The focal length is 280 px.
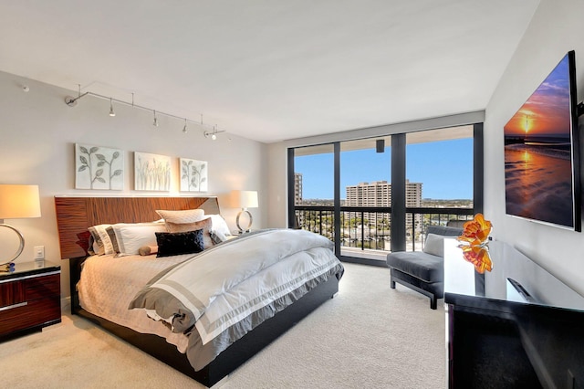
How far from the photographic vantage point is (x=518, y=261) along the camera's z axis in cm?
180

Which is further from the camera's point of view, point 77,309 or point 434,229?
point 434,229

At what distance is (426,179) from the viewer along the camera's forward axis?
454 cm

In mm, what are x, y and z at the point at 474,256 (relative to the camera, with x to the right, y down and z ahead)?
(1112, 376, 1691)

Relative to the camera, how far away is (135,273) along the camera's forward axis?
2.33m

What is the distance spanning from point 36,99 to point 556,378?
13.9 ft

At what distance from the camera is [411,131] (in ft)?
14.6

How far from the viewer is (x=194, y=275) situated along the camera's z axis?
1950 millimetres

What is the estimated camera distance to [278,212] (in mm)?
5922

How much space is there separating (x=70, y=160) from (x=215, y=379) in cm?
285

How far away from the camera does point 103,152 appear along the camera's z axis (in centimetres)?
333

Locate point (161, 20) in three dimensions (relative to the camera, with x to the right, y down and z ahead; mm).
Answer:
(-891, -1192, 1898)

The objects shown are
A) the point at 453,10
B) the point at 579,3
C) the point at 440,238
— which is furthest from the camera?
the point at 440,238

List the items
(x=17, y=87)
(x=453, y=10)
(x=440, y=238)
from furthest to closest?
1. (x=440, y=238)
2. (x=17, y=87)
3. (x=453, y=10)

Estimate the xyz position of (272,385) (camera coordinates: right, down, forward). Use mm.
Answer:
(-132, 1285, 1861)

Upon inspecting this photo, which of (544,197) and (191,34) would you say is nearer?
(544,197)

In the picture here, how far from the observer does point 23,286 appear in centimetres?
249

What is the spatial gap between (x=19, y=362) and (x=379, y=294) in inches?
137

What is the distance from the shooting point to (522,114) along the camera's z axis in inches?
69.2

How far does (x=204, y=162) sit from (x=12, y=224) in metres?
2.44

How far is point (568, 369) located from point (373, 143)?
466 cm

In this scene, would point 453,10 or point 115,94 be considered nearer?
point 453,10

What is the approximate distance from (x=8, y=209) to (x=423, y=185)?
5107 mm
